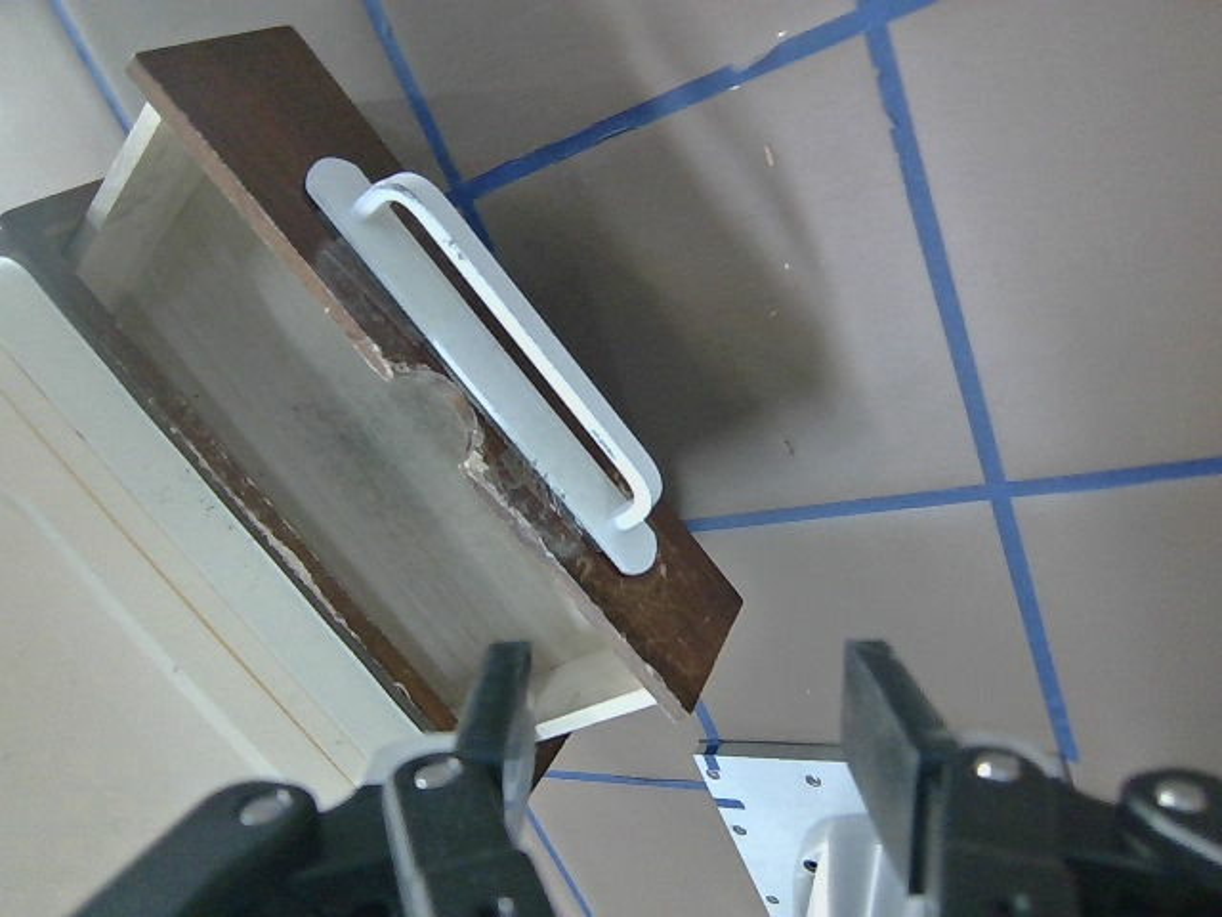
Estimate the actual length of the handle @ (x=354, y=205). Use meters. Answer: 0.191 m
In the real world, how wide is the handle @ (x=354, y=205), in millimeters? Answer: 39 mm
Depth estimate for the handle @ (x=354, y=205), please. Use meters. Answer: 0.329 m
